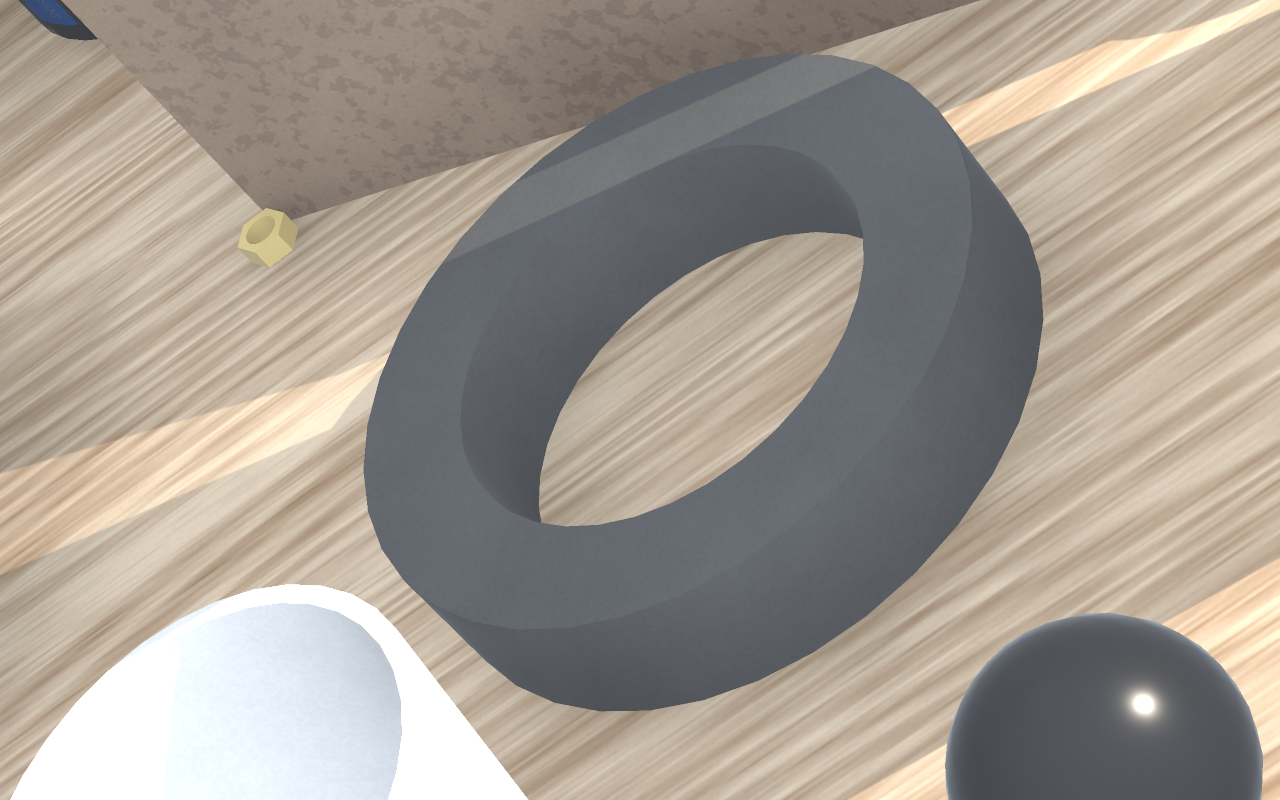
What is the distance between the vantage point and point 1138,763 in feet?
1.710

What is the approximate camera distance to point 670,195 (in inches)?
26.58

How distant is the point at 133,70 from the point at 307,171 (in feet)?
0.127

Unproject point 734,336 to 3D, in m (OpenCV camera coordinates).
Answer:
(0.016, -0.011, 0.671)

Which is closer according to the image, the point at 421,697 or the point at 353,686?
the point at 421,697

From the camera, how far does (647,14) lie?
2.307ft

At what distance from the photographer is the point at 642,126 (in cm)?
67.9

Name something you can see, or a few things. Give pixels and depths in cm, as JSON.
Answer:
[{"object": "nut", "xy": [268, 237], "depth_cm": 75.3}]

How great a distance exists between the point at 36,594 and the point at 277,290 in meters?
0.072

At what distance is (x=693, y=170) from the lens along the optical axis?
670 millimetres

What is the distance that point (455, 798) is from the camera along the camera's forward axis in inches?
20.22

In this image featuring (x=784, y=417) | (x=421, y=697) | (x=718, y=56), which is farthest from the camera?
(x=718, y=56)

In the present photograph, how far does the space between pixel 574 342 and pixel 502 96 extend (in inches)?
2.47

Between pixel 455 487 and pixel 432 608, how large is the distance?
0.020 meters

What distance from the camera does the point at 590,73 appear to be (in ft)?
2.353

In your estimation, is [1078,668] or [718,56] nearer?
[1078,668]

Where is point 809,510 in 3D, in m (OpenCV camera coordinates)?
(0.025, 0.017, 0.600)

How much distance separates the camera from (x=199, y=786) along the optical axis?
1.836ft
